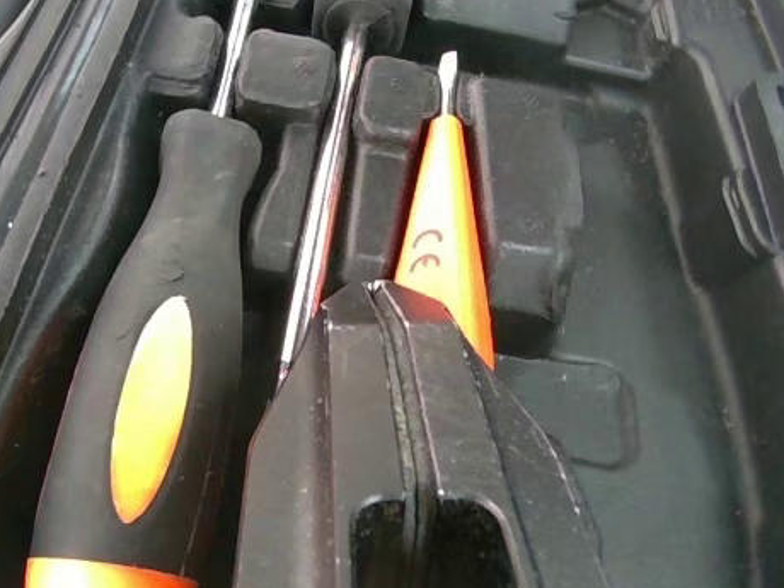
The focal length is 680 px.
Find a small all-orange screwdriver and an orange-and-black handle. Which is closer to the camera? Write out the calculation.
Small all-orange screwdriver: pixel (440, 265), depth ≈ 10.7 cm
Orange-and-black handle: pixel (133, 483), depth ≈ 8.2 cm
Comparison: 8.2 < 10.7
Closer to the camera: orange-and-black handle
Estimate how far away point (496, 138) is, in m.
0.124
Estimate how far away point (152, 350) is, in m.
0.091
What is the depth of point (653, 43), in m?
0.156
